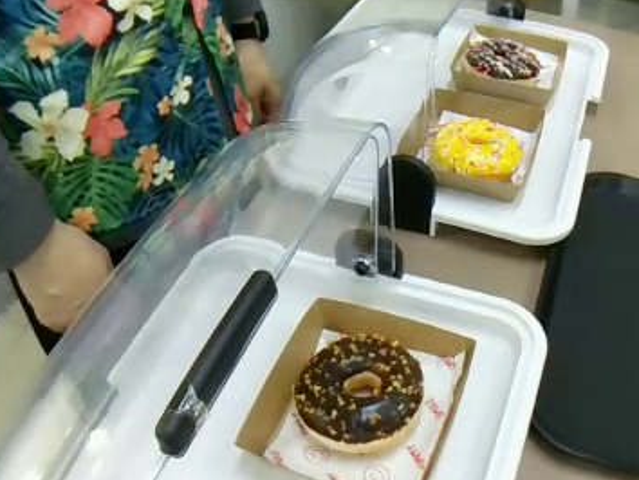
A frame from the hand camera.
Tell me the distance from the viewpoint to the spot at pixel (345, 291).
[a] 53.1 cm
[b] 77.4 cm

a

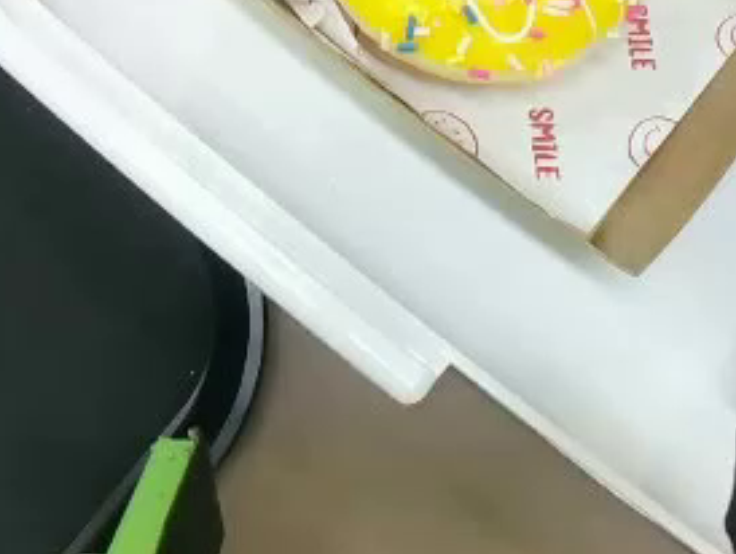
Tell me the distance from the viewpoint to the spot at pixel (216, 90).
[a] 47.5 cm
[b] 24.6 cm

b

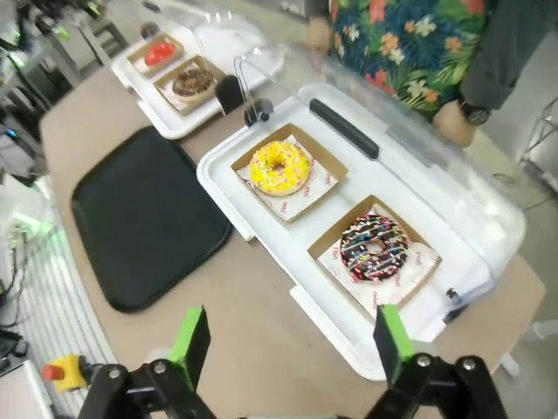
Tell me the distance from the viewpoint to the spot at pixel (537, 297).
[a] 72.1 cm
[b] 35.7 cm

b

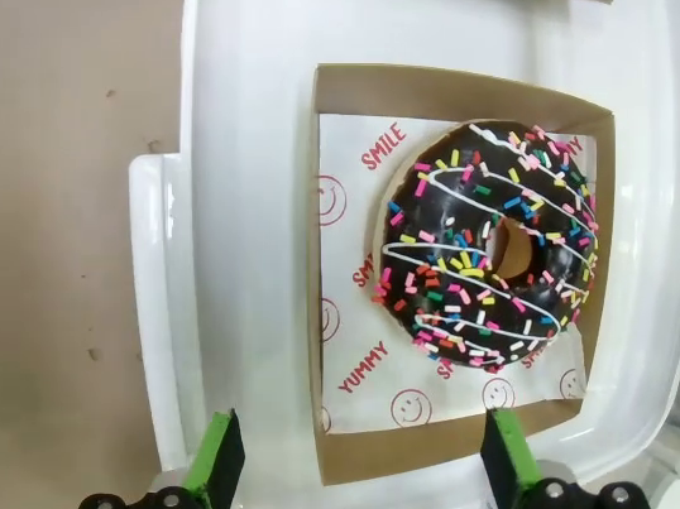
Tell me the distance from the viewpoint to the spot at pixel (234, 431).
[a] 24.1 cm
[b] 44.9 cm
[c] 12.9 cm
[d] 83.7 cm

c

